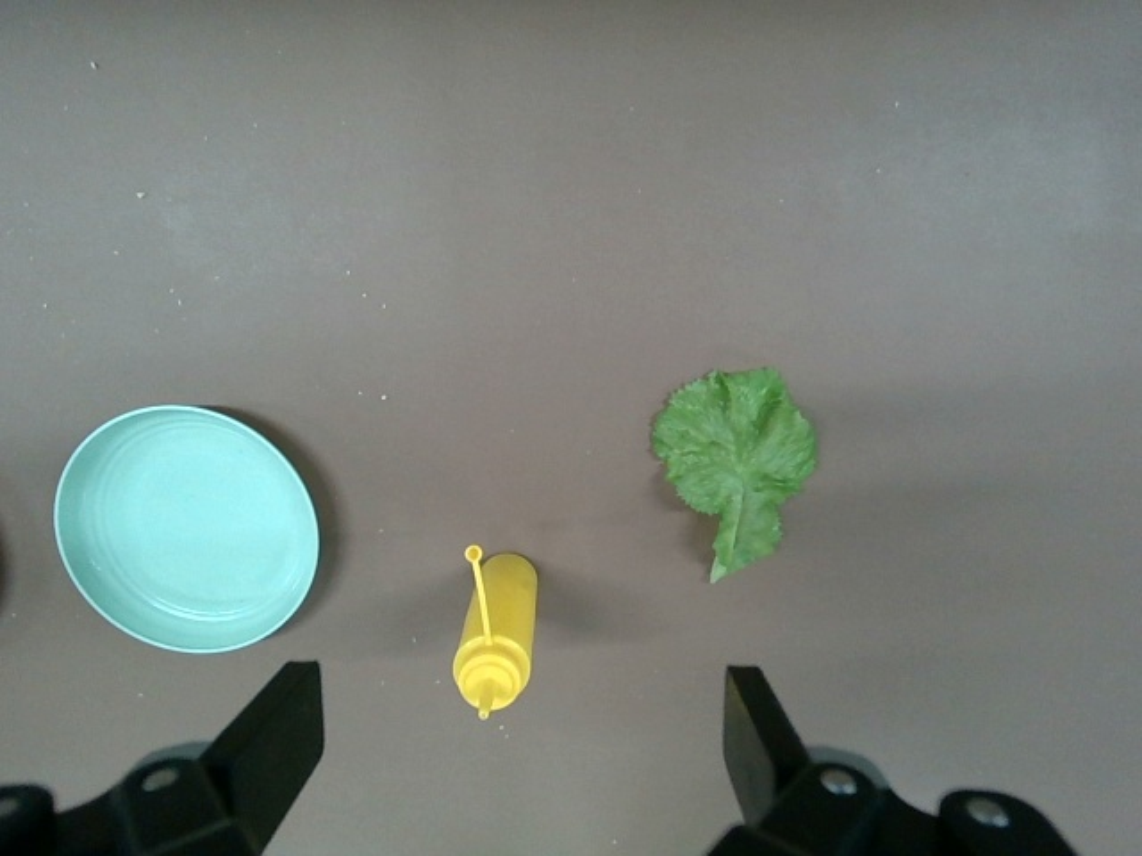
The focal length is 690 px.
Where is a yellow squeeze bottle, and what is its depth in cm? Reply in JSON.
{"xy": [495, 633], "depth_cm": 42.2}
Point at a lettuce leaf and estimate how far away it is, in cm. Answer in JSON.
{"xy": [736, 457], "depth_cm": 52.7}
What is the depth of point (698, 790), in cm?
60.1
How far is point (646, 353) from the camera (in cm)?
52.2
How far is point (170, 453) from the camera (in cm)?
52.7
